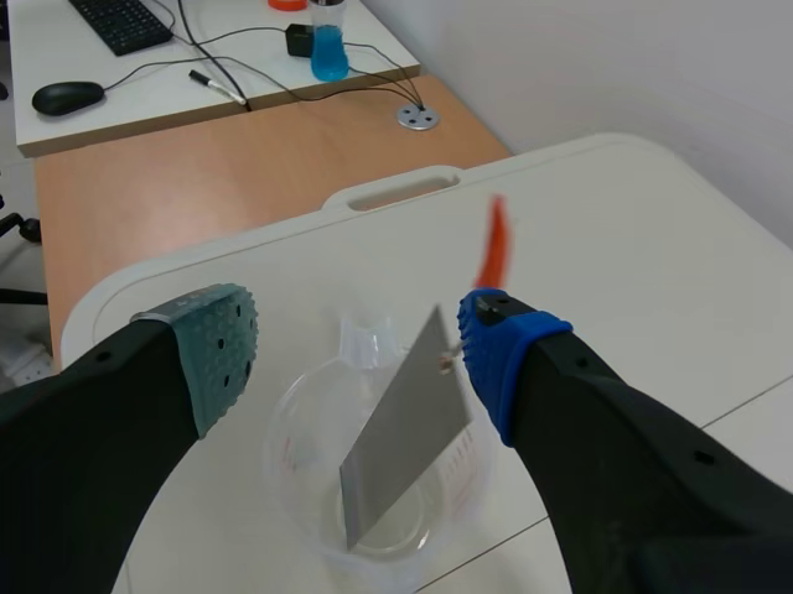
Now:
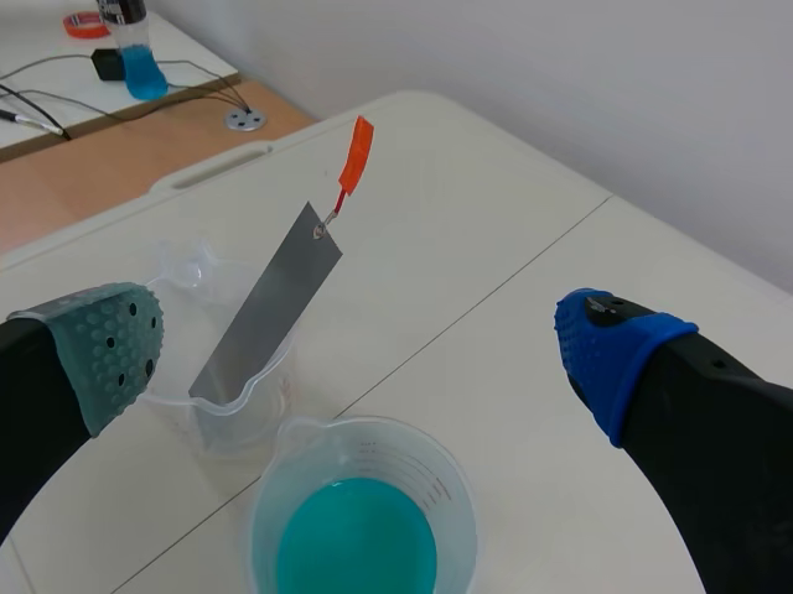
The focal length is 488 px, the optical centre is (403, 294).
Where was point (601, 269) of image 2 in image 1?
out of view
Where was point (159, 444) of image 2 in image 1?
[291, 520]
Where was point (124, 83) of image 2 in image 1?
[309, 61]
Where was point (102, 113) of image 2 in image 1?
[283, 88]
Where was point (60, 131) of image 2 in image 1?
[243, 101]
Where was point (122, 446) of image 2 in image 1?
[254, 509]
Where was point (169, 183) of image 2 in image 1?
[346, 199]
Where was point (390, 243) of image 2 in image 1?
[578, 326]
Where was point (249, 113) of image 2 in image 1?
[422, 110]
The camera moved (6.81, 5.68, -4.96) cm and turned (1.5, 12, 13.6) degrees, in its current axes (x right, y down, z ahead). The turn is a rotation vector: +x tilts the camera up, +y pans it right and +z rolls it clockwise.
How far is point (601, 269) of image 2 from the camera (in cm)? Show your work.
Match in image 1: out of view, so can't triangulate
Estimated depth ≈ 43.7 cm
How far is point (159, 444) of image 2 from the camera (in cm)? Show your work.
Match in image 1: (291, 520)
Lens distortion: small
Corrected for the turn = (291, 520) rotated by (-1.5, -12, -13.6) degrees = (239, 585)
Parallax in y = 585 - 444 = 141 px
Pixels from centre = 585 - 294 = 291 px
Depth = (focal length × move down - pixels from centre × move ahead) / parallax = (488 × 5.68 - 291 × (-4.96)) / 141 = (2771.84 - (-1443.36)) / 141 = 4215.2 / 141 = 29.9 cm
